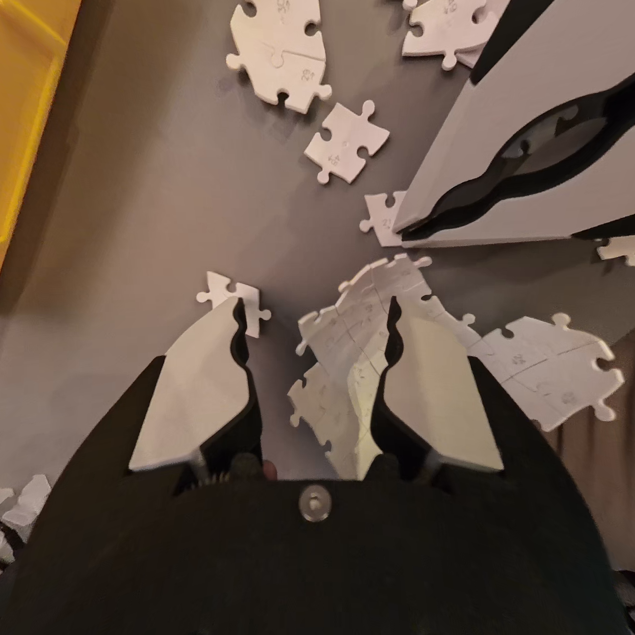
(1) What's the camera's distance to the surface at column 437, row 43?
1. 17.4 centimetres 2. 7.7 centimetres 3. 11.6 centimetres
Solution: 3
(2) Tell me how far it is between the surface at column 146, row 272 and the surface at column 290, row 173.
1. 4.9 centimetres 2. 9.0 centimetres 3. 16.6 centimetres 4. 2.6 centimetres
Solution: 2
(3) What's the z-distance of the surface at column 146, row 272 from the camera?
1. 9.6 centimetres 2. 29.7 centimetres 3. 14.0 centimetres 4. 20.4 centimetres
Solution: 3
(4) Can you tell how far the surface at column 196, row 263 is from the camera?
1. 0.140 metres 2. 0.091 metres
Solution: 1
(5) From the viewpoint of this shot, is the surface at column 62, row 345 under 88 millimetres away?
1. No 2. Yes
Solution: 1
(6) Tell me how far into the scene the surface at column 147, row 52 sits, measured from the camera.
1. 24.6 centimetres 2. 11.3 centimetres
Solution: 2
